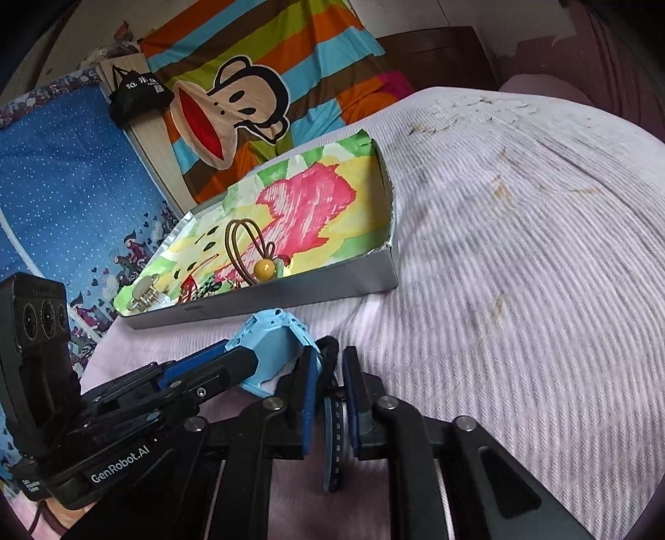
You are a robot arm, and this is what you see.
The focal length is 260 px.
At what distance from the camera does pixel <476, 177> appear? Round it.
Pixel <476, 177> lies at roughly 17 centimeters from the camera.

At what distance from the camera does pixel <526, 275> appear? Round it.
Pixel <526, 275> lies at roughly 10 centimeters from the camera.

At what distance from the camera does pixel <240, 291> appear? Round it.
Pixel <240, 291> lies at roughly 17 centimeters from the camera.

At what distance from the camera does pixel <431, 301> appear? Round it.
Pixel <431, 301> lies at roughly 13 centimeters from the camera.

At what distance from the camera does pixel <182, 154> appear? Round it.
Pixel <182, 154> lies at roughly 112 centimeters from the camera.

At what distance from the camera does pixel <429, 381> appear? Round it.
Pixel <429, 381> lies at roughly 10 centimeters from the camera.

